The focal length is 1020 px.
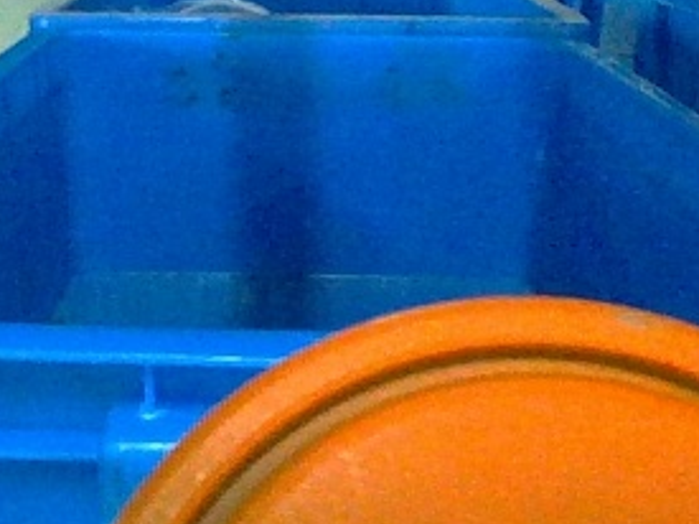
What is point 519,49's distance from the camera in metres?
0.61

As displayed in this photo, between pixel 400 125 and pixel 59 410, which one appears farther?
pixel 400 125

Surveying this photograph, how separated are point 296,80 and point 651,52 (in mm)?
351

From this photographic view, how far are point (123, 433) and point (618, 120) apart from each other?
0.36m

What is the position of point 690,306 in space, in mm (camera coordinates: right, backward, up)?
(133, -409, -18)

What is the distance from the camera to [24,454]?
0.723 ft

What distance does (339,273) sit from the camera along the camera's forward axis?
65.2 cm

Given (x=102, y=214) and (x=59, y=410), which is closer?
(x=59, y=410)

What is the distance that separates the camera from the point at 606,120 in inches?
20.80

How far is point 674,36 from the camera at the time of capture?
0.78 metres

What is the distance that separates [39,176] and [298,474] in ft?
1.63

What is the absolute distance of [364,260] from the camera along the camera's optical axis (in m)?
0.65

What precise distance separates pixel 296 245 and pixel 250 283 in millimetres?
38

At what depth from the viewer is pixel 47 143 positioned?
563mm

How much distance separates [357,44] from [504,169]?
120 millimetres

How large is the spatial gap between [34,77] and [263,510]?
0.50 metres

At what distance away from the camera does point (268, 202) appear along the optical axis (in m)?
0.64

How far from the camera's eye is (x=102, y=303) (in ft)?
1.99

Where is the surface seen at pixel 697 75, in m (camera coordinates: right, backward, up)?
(0.243, -0.733, 0.132)

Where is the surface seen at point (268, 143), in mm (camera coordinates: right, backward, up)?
(-51, -623, 73)

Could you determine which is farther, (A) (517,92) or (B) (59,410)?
(A) (517,92)
